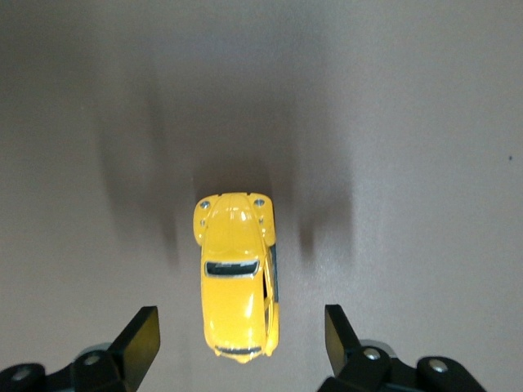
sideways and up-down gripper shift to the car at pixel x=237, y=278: 0.1 centimetres left, 2.4 centimetres up
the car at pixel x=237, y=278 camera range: 14.6 centimetres
